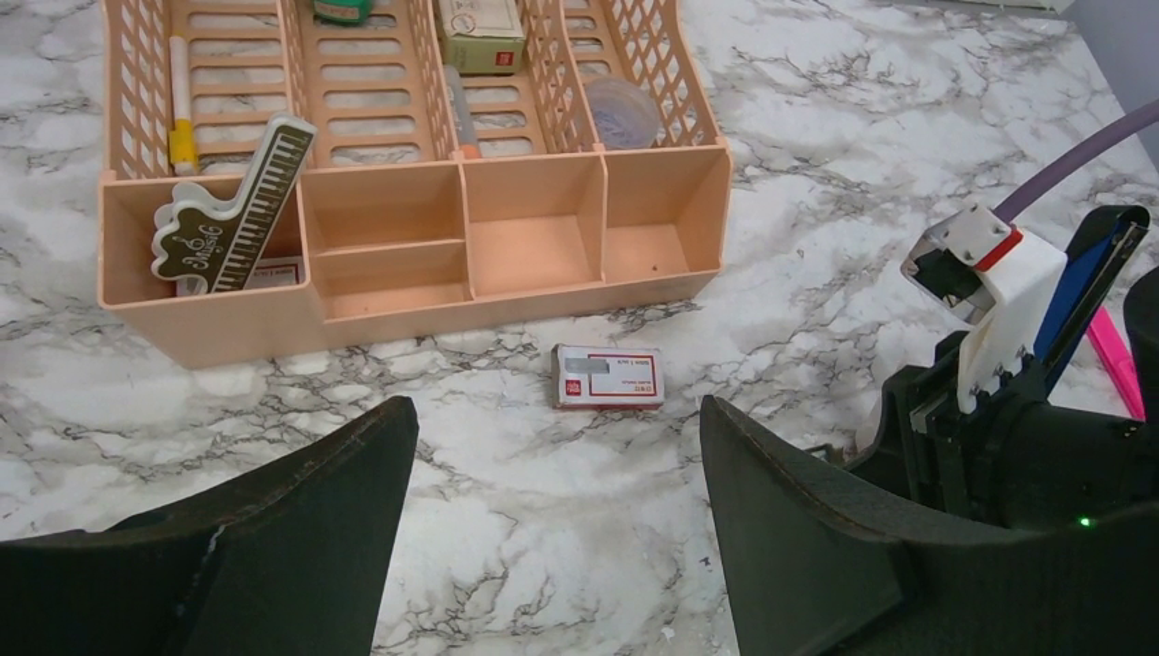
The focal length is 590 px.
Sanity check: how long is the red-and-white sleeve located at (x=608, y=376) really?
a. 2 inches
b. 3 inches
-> b
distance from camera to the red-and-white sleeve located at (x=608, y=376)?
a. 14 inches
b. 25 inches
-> a
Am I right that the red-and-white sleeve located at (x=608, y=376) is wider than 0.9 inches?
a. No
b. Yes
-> b
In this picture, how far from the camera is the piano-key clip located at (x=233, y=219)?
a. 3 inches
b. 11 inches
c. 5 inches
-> b
